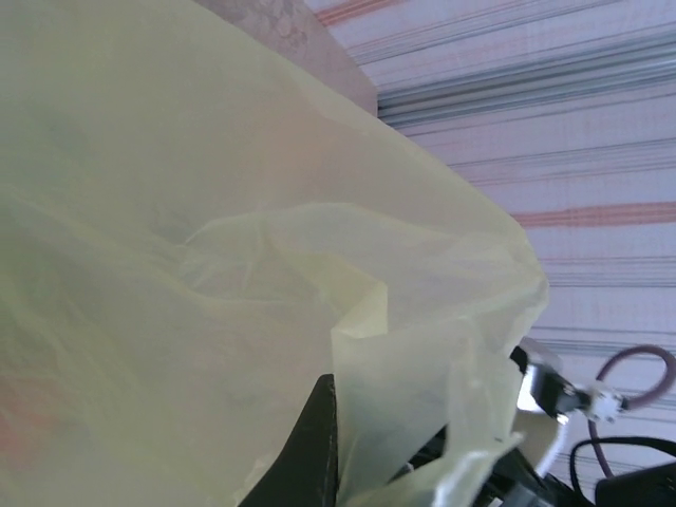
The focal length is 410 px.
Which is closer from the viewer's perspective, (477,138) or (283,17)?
(283,17)

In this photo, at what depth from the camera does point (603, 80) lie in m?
0.697

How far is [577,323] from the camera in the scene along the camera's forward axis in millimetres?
701

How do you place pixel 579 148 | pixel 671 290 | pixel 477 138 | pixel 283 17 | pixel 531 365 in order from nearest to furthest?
pixel 531 365
pixel 283 17
pixel 671 290
pixel 579 148
pixel 477 138

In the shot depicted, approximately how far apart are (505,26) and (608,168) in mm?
297

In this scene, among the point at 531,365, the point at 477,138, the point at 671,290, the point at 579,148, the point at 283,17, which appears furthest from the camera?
the point at 477,138

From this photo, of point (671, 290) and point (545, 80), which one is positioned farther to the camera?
point (545, 80)

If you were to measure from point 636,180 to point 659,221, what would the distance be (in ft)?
0.249

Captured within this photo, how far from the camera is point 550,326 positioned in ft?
2.353

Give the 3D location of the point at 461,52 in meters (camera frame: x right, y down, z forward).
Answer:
(0.215, -0.335, 0.691)

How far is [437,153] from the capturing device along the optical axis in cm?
82.3

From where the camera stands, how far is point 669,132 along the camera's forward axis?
661 millimetres

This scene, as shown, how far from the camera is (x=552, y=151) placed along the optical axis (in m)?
0.733

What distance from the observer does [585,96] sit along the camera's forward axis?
2.344ft

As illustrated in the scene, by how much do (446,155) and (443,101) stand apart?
0.349ft

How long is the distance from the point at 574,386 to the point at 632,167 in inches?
23.37

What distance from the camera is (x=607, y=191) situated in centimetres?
69.2

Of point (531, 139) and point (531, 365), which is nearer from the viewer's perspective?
point (531, 365)

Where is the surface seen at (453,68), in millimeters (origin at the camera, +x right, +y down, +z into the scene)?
(216, -330, 739)

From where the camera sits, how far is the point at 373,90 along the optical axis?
2.647 ft

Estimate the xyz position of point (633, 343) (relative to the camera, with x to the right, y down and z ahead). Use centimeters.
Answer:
(48.9, 15.2, 66.5)

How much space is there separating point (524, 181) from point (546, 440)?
1.947 feet

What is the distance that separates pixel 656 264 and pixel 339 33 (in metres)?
0.629
